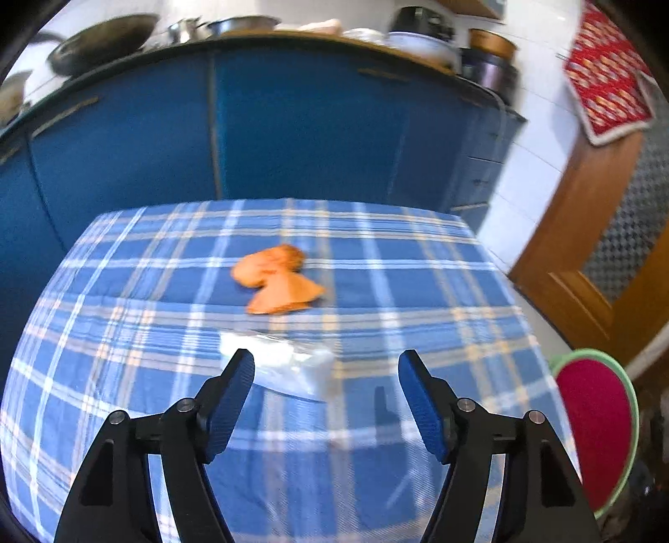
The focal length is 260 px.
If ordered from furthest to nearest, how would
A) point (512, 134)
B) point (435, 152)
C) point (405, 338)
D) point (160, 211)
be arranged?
1. point (512, 134)
2. point (435, 152)
3. point (160, 211)
4. point (405, 338)

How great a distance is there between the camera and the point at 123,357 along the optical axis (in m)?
0.15

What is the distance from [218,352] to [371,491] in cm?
13.6

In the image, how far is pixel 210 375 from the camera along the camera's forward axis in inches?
6.03

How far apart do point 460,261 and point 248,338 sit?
0.24m

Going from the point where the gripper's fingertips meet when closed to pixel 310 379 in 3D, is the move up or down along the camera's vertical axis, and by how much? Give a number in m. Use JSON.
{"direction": "down", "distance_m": 0.020}

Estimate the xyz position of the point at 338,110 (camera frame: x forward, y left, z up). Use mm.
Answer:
(462, -20, 376)

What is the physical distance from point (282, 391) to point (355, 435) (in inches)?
2.05

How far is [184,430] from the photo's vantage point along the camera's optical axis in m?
0.06

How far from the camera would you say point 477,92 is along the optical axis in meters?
0.56

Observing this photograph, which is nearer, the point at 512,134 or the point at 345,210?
the point at 345,210

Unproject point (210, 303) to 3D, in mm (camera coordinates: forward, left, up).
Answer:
(194, 96, -15)

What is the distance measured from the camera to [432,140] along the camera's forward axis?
2.122ft

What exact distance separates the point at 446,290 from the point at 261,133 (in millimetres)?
434

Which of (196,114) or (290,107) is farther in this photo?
(290,107)

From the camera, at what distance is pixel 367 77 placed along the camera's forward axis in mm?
423

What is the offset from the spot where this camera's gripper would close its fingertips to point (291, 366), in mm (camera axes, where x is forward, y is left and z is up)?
(10, 21, -11)

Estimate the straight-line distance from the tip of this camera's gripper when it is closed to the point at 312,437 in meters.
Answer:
0.06

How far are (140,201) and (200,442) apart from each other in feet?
1.66

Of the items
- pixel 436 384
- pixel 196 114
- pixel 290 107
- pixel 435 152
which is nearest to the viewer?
pixel 436 384

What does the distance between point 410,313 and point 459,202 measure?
97.2 centimetres

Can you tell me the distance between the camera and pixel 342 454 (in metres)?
0.13

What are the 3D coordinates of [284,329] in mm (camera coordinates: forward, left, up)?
(186, 32, -32)

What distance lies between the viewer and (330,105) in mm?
445

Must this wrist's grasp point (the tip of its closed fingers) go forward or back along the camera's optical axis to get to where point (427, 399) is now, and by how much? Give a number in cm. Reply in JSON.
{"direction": "back", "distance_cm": 5.1}

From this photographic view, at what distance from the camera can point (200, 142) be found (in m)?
0.38

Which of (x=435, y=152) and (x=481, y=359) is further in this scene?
(x=435, y=152)
